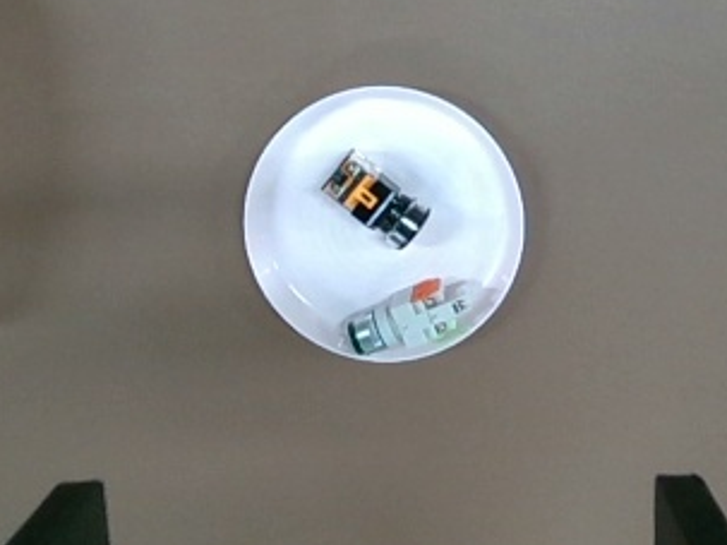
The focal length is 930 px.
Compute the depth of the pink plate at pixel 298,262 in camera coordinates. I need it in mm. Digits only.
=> 640
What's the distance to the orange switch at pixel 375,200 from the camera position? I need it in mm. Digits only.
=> 593
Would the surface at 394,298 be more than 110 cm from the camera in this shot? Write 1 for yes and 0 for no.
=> 0
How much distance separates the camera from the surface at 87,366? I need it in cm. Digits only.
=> 69
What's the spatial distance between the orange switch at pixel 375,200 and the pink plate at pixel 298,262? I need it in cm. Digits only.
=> 8
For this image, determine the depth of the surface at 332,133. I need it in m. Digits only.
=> 0.61
